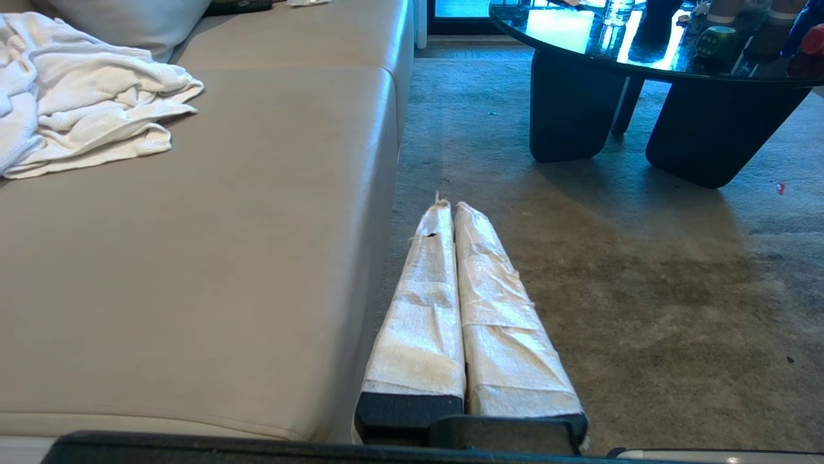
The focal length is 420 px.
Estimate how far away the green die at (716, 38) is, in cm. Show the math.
Actual size ≈ 6.0 cm
Opposite edges: (716, 26), (716, 58)
Size in pixels = 58 - 26 = 32 px
Depth = focal length · actual size / size in pixels = 420 · 6.0 / 32 = 78.8 cm
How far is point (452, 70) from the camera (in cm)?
189.0
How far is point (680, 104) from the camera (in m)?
1.17
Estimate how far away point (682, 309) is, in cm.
90.3
